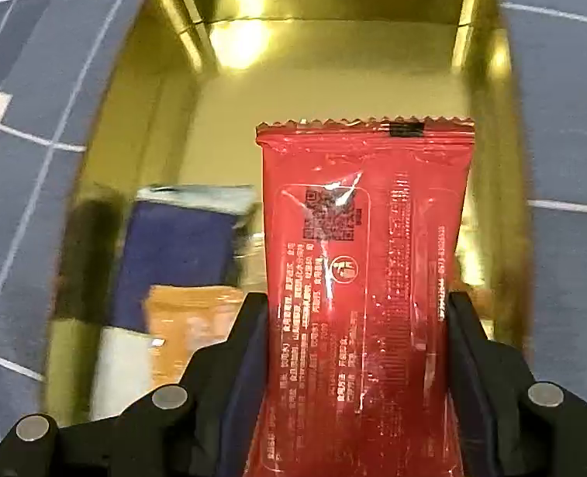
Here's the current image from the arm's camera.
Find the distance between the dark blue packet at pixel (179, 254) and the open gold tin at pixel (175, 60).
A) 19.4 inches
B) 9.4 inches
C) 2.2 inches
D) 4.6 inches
D)
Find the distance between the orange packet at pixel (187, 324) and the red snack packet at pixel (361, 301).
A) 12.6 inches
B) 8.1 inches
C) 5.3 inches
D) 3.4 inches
D)
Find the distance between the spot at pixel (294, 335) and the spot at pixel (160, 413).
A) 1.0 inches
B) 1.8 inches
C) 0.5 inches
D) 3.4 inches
B)
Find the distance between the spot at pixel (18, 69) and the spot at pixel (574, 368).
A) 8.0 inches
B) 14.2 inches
B)
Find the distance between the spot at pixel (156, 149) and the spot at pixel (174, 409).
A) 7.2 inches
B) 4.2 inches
A)
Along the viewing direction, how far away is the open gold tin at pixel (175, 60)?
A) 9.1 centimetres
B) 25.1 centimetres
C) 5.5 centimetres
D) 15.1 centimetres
B)
